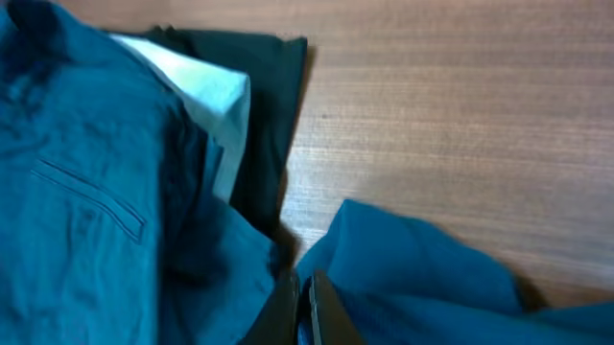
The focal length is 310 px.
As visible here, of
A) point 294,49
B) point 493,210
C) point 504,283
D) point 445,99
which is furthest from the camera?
point 294,49

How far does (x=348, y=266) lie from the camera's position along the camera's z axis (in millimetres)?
219

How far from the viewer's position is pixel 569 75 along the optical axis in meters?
0.23

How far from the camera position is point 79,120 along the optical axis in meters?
0.25

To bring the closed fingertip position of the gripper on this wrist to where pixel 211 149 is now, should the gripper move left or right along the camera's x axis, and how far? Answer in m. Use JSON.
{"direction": "left", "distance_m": 0.066}

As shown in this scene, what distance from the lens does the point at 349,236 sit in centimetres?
22.9

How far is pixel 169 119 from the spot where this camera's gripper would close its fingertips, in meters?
0.15

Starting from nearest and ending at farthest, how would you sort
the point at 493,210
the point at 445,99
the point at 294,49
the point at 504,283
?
the point at 504,283, the point at 493,210, the point at 445,99, the point at 294,49

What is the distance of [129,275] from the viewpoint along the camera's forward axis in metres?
0.20

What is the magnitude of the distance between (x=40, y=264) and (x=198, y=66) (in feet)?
0.64

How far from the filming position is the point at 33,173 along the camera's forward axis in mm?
249

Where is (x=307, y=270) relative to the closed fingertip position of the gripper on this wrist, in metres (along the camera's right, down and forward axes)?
(0.001, 0.042, 0.144)

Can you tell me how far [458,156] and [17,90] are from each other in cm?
36.9

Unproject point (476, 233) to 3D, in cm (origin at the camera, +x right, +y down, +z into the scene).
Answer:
(12.2, 4.4, 22.3)

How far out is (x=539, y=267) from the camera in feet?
0.69

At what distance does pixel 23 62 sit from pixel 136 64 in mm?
114

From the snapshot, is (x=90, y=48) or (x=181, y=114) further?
(x=90, y=48)

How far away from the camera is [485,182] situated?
228 millimetres

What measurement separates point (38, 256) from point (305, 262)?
204 mm

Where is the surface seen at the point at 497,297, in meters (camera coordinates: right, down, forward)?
(0.123, 0.081, 0.200)

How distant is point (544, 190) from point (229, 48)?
283 mm

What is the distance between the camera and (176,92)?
0.22 metres

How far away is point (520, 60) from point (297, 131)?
18.3cm

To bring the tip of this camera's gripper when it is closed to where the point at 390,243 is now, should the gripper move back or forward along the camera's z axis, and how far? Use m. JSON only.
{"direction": "forward", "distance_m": 0.127}

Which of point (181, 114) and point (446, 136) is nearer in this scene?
point (181, 114)

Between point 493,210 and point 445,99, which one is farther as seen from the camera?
point 445,99

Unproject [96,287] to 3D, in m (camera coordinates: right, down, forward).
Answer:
(-0.145, 0.079, 0.212)
